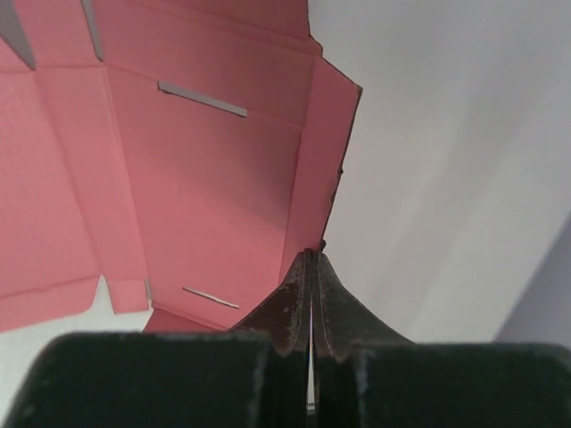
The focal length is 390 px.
What's the camera's distance to the surface at <211, 374> (inches)? Answer in JSON.
Answer:
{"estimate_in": 1.2}
how far away is the surface at <112, 290> from the camera in this shot
Give it in inches. Answer in JSON.
Answer:
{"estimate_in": 7.6}
How far off is the surface at <515, 97> from whoever took this picture (inches)? Answer in JSON.
Answer:
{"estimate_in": 12.6}
Who is nearer to the camera, the surface at <136, 334> or the surface at <126, 233>? Answer in JSON.
Answer:
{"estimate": "surface at <136, 334>"}
How far from the camera would you say the surface at <153, 325> is (inches)? Answer in JSON.
Answer:
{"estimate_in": 7.8}
Determine the distance from the surface at <211, 374> to the surface at <126, 233>. Give it in inches. Answer in JSON.
Answer:
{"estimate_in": 6.2}
What's the distance to the surface at <12, 190> from the camera position (inches)? Answer in JSON.
Answer:
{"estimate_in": 6.4}
